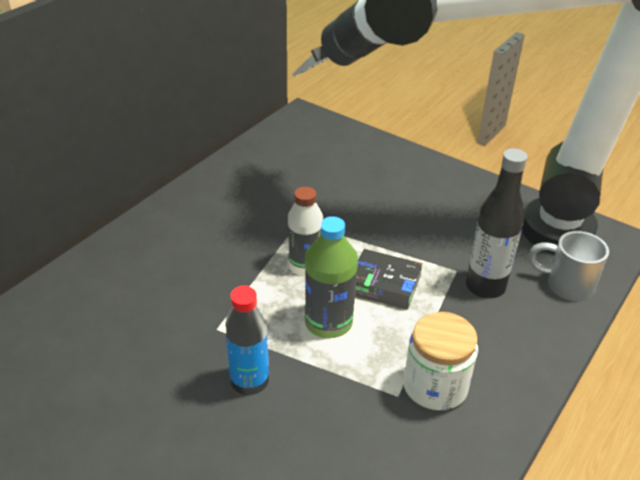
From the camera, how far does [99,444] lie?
887mm

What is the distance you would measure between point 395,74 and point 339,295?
245.1cm

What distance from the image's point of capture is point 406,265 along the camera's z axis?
1.095 m

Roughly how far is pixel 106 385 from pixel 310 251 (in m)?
0.312

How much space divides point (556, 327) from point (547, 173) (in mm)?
232

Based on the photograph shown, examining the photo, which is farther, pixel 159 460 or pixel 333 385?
pixel 333 385

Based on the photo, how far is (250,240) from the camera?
1175 mm

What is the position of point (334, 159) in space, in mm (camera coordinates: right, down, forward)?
(26, -146, 1350)

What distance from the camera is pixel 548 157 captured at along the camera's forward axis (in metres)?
1.158

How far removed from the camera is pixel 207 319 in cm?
104.5

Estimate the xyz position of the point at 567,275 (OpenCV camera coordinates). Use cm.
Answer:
(35.3, 5.1, 106.4)

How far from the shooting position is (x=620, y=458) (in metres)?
1.812

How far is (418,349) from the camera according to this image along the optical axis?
0.888 m

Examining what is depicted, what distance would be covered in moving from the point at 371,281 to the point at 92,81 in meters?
0.505

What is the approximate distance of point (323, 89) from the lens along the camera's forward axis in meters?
3.155

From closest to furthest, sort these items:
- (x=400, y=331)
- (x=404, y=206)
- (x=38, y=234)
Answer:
(x=400, y=331) → (x=38, y=234) → (x=404, y=206)

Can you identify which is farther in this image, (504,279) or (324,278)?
(504,279)
